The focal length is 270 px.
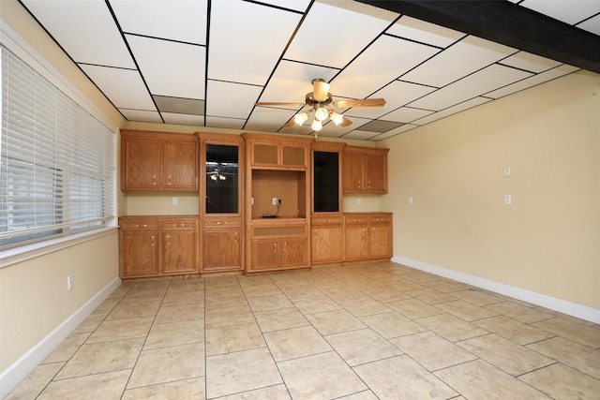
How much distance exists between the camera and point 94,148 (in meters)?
3.26

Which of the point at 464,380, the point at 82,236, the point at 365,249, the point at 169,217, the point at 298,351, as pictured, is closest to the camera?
the point at 464,380

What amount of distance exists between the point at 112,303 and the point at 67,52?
265 cm

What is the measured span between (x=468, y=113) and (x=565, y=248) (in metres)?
2.10

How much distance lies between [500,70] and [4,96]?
4108 millimetres

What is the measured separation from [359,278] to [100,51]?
413 cm

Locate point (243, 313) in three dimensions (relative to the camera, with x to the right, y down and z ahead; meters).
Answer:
(-0.61, 1.23, 2.96)

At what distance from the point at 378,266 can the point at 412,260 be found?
62 cm

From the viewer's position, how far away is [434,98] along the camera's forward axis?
11.5ft

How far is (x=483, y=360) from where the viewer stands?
2055 mm

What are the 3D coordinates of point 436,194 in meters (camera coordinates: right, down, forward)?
(2.26, -0.09, 4.53)

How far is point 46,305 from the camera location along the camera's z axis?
2.15 m

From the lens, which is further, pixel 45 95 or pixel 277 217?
pixel 277 217

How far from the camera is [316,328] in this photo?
259 cm

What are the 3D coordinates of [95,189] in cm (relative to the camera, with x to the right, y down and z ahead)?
(-250, -13, 333)

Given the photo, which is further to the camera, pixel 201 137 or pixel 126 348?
pixel 201 137

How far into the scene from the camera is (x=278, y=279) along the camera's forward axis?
14.0ft

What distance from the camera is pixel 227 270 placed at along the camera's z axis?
14.6ft

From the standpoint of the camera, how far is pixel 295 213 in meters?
5.27

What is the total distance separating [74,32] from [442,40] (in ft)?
9.50

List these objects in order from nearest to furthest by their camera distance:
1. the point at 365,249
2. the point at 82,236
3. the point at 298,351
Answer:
the point at 298,351
the point at 82,236
the point at 365,249

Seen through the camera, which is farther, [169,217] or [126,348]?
[169,217]

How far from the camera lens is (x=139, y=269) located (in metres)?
4.08
